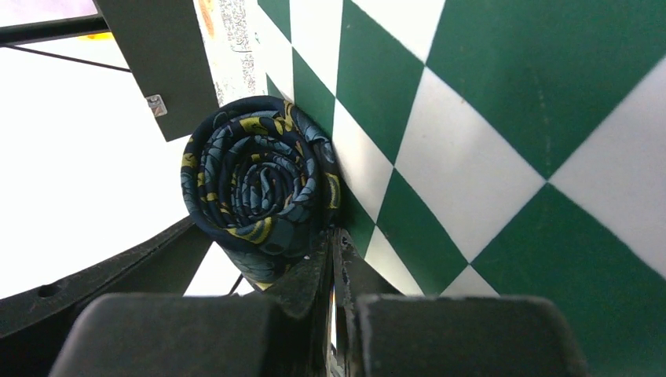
* **the green-and-white chequered board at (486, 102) left-right offset from the gripper axis (inches):** right by 1.2
* **the green-and-white chequered board distance from viewpoint (inches):** 2.7
